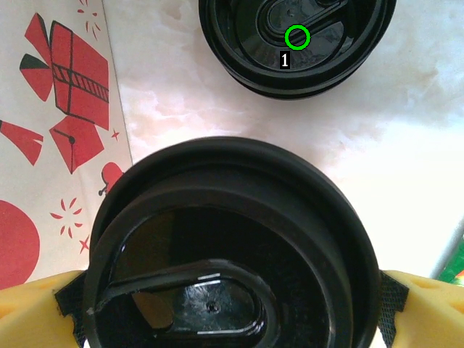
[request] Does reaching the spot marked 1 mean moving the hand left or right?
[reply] Right.
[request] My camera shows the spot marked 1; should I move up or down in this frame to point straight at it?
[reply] Up.
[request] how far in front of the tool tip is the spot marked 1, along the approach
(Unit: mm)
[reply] 97 mm.
